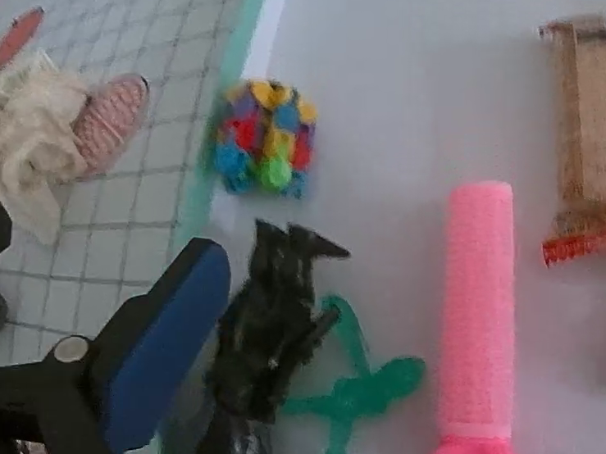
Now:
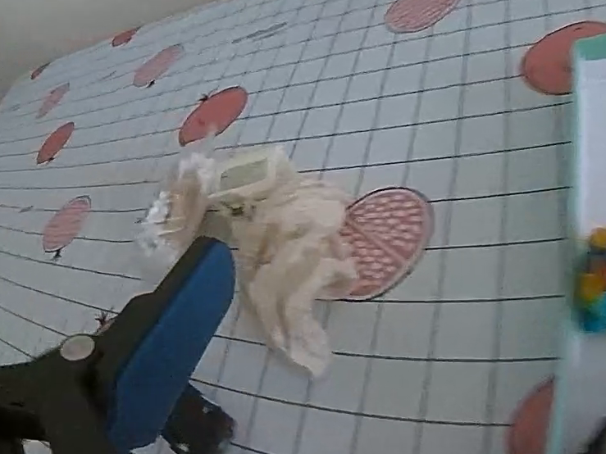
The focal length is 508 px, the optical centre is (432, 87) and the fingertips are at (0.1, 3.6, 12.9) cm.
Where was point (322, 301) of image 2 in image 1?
[64, 182]
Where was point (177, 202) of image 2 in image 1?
out of view
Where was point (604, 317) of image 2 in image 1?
[231, 176]
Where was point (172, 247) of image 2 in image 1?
out of view
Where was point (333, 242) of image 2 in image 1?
[57, 125]
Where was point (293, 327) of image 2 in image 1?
[35, 205]
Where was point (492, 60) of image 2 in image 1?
out of view
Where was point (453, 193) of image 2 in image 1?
[166, 75]
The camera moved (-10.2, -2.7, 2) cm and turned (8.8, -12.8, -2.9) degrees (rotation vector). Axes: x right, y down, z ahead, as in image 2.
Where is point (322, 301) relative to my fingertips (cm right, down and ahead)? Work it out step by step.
Match in image 1: (64, 182)
Lens distortion: too large to triangulate
Estimated depth ≈ 24.1 cm
Right of the camera ≈ -5.7 cm
Down from the camera ≈ 11.0 cm
Offset = (right, down, depth) − fingertips = (-5.7, 11.0, 24.1) − (0.1, 3.6, 12.9) = (-5.8, 7.4, 11.2) cm
Between the fingers? no
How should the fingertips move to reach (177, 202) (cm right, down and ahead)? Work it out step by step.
Match in image 1: out of view, so can't triangulate
Estimated depth ≈ 28.6 cm
Right of the camera ≈ -16.1 cm
Down from the camera ≈ 7.3 cm
Offset = (right, down, depth) − fingertips = (-16.1, 7.3, 28.6) − (0.1, 3.6, 12.9) = (-16.2, 3.7, 15.7) cm
Between the fingers? no
